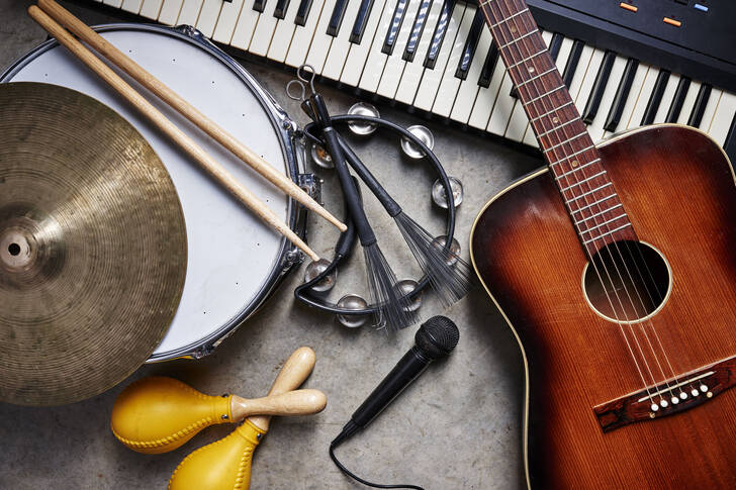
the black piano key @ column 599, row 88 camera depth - 76.9 cm
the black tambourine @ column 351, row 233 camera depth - 80.0 cm
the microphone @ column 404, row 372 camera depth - 81.0 cm
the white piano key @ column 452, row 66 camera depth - 77.7 cm
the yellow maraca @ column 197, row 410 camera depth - 79.0 cm
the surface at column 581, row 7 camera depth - 75.5 cm
